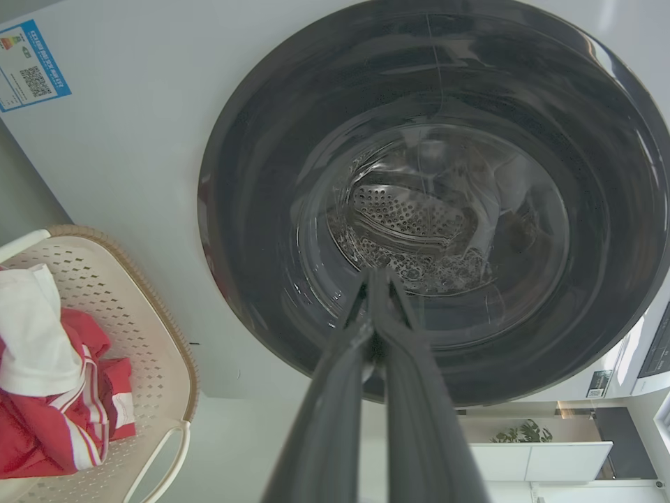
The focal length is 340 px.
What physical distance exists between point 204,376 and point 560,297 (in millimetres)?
587

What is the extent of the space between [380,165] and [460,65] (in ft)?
0.426

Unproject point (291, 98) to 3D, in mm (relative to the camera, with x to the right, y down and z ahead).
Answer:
(-38, -135, 312)

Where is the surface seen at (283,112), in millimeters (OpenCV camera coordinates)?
(-46, -126, 321)

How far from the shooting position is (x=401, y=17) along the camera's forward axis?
260 millimetres

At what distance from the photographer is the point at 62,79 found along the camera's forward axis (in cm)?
37.2

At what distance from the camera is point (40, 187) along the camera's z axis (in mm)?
480

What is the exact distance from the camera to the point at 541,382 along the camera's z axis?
0.412 m

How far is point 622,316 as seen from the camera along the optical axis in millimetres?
332

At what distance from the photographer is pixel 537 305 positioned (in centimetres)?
38.3

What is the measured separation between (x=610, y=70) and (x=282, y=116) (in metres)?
0.270

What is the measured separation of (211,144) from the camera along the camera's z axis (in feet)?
1.124

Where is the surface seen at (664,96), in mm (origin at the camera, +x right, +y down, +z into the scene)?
(285, -136, 263)

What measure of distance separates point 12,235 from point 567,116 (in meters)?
0.618

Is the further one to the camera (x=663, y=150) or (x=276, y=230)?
(x=276, y=230)

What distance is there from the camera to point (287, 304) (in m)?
0.458

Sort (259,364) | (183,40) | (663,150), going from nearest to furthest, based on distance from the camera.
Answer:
(663,150)
(183,40)
(259,364)

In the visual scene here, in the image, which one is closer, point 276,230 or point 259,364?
point 276,230

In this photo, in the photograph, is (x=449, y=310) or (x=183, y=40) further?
(x=449, y=310)

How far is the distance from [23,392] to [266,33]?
39.4 centimetres

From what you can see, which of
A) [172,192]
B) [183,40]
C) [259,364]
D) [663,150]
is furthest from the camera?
[259,364]

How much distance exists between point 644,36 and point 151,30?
419 mm

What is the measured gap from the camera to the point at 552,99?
0.863ft
